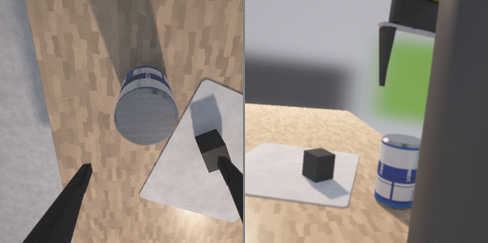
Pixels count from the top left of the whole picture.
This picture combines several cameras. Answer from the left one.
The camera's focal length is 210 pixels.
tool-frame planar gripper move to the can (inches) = 0.3 to the left and 0.5 up
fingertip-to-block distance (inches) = 7.7
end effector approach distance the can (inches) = 3.2
